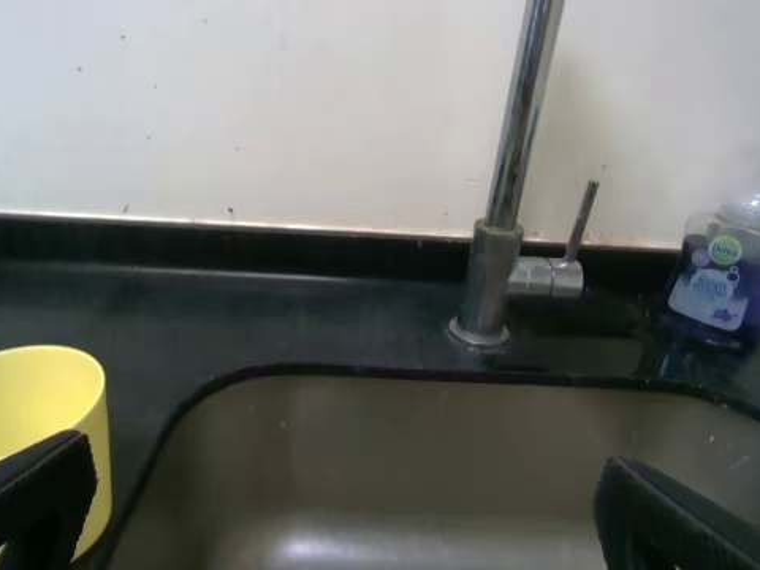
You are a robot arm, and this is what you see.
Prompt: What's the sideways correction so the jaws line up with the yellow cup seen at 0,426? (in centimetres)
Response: left by 17 centimetres

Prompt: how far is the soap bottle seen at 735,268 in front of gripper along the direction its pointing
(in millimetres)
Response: 279 millimetres

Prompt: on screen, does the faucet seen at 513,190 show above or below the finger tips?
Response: above

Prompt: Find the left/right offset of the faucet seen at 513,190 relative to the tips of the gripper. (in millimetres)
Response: right by 94 millimetres

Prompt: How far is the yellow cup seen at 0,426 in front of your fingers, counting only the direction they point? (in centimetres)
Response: 9 centimetres

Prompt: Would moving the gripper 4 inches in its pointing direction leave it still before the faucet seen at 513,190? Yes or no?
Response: yes

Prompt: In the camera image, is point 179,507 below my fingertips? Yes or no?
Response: yes

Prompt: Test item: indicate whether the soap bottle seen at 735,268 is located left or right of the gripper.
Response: right

